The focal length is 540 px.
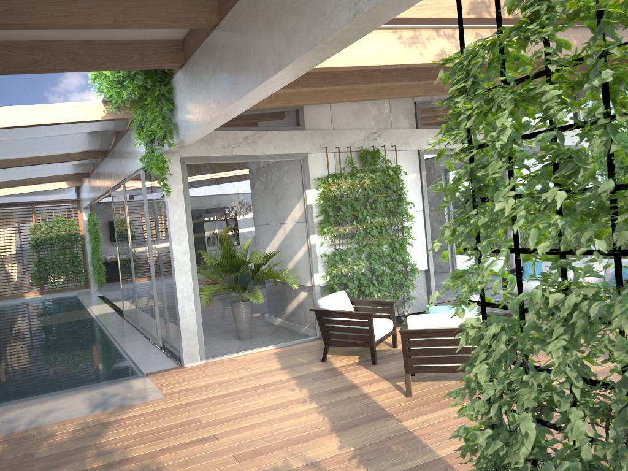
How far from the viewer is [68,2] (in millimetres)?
3995

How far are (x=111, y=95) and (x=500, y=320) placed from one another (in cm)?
620

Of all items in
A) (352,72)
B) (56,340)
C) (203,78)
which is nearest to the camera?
(203,78)

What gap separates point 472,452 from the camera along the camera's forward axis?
7.52ft

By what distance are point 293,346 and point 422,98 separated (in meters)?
4.40

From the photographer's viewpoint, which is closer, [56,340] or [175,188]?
[175,188]

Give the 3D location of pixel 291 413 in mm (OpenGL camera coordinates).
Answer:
(-207, -1606, -4903)

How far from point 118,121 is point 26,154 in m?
2.80

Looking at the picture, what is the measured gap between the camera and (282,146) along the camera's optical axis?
24.7 feet

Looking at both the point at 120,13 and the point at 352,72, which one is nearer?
the point at 120,13

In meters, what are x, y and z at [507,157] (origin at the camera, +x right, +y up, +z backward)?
(0.72, 0.29, -2.03)

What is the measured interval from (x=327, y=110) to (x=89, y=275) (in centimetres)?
1337

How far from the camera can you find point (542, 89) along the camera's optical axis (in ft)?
6.03

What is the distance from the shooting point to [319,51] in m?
3.17

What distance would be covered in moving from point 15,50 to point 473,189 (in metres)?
4.53

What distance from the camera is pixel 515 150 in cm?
199

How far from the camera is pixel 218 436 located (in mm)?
4531

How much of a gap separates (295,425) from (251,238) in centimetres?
325

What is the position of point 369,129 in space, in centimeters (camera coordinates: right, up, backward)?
(84, 161, -822)

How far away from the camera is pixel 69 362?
815cm

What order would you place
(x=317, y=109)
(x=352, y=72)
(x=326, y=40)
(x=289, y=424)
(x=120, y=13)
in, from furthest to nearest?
(x=317, y=109)
(x=352, y=72)
(x=289, y=424)
(x=120, y=13)
(x=326, y=40)

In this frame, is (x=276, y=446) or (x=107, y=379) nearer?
(x=276, y=446)

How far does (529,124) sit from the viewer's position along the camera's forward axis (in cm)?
204
